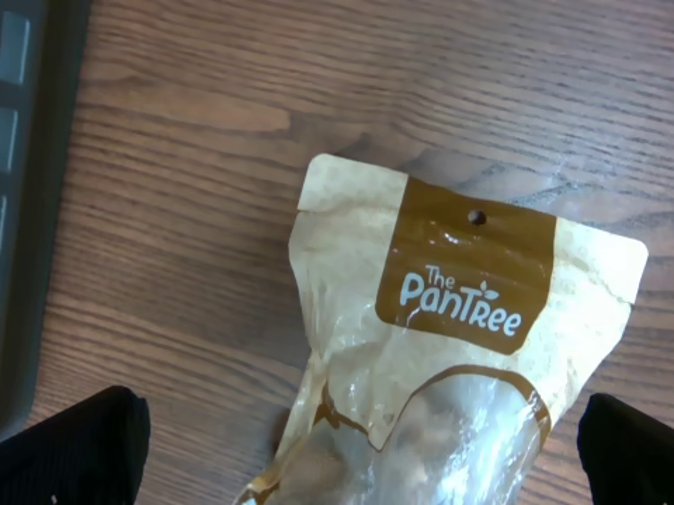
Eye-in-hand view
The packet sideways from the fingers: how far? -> Best guess: 4.4 centimetres to the right.
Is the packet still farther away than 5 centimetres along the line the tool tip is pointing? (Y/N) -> Y
